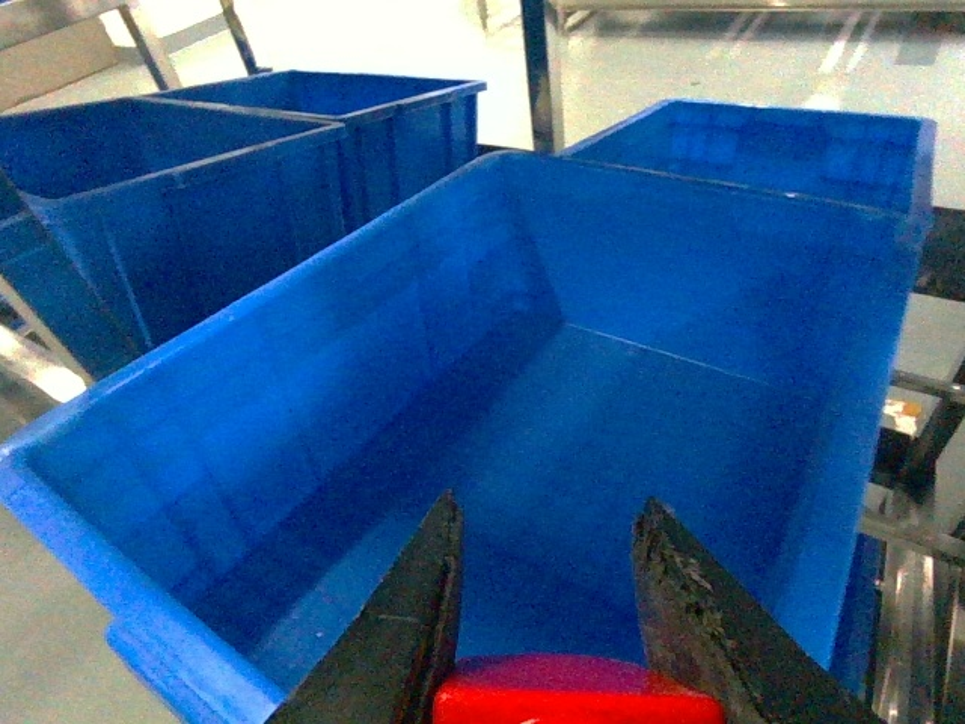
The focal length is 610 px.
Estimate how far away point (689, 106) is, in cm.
83.8
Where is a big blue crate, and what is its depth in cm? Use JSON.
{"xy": [558, 340], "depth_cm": 57.1}
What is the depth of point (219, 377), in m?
0.34
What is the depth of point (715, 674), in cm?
6.9
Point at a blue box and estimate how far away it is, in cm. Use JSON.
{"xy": [866, 159], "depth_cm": 75.6}
